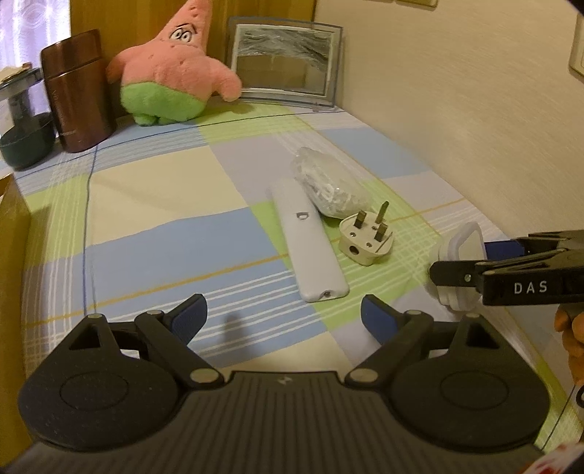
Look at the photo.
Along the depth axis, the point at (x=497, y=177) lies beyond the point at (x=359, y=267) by 5.0cm.
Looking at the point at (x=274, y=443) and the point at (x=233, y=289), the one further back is the point at (x=233, y=289).
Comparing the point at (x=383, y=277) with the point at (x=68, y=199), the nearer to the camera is the point at (x=383, y=277).
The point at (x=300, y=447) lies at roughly 3.9cm from the camera.
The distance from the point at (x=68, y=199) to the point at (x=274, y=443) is 35.3cm.
